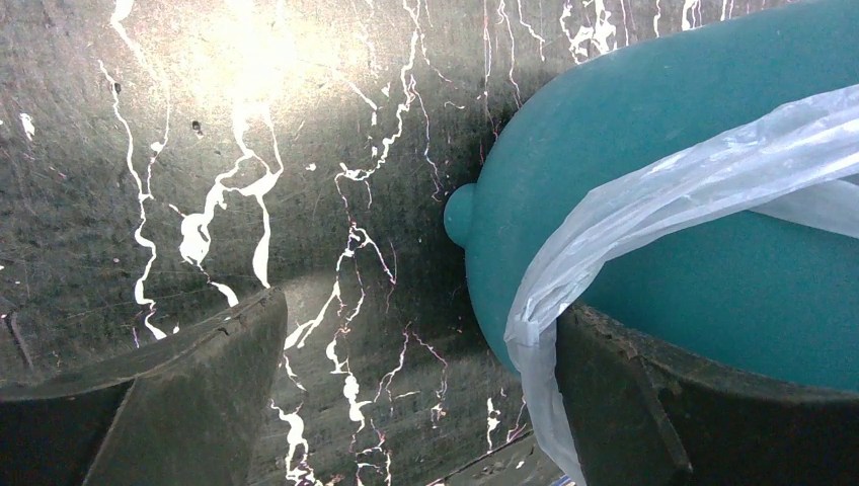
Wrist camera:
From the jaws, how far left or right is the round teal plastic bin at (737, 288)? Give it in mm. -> 87 right
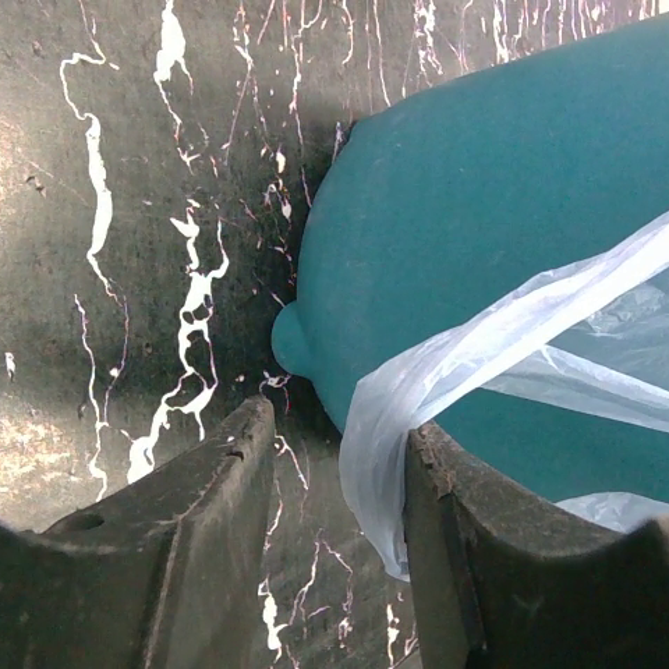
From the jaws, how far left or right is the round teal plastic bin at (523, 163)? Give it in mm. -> 59 right
